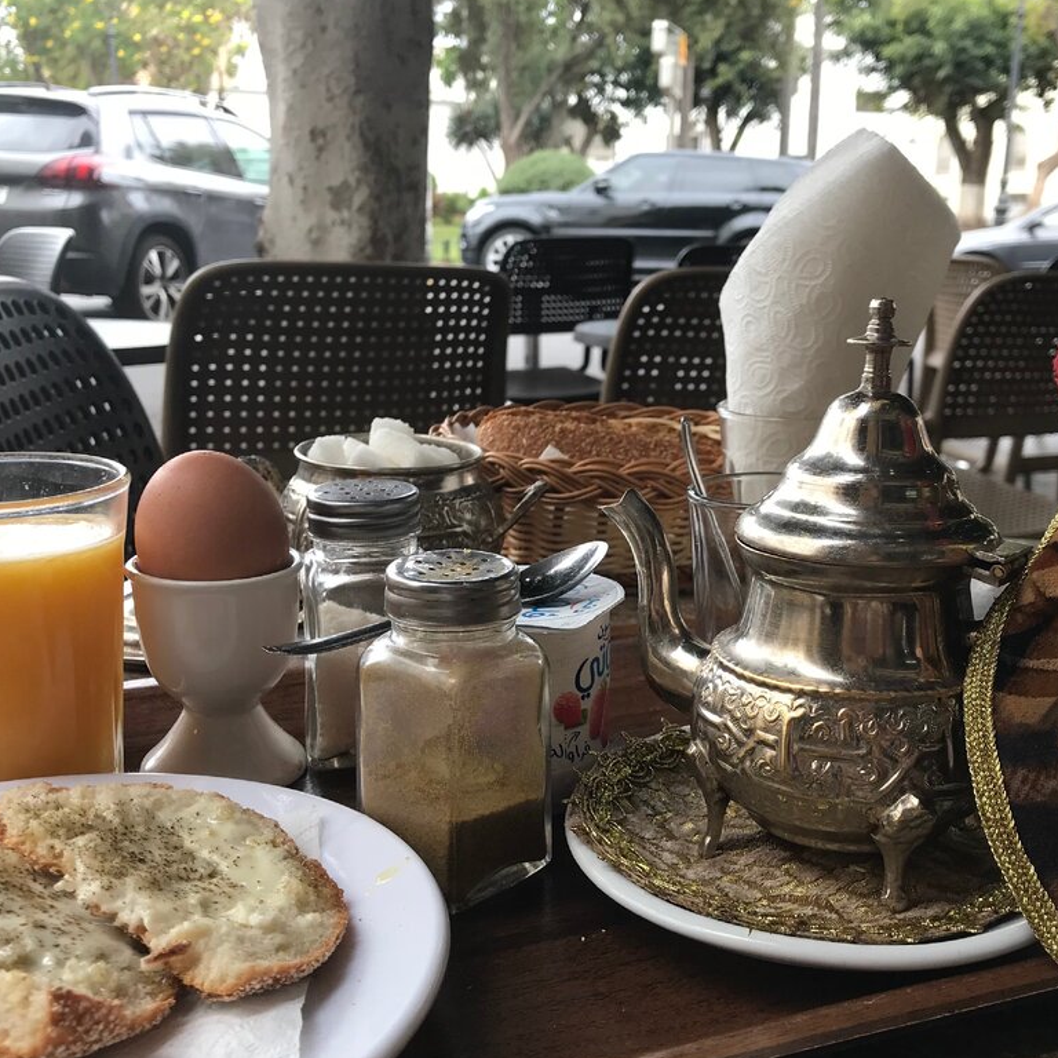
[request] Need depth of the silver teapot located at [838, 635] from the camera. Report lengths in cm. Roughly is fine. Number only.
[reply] 43
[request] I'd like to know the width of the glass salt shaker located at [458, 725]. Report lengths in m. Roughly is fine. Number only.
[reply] 0.05
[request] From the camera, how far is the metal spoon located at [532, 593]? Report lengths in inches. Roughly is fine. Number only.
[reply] 21
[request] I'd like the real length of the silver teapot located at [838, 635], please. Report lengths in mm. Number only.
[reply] 136
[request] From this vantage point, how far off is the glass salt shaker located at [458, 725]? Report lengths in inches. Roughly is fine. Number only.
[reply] 18
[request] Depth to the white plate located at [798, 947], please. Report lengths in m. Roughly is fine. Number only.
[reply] 0.41
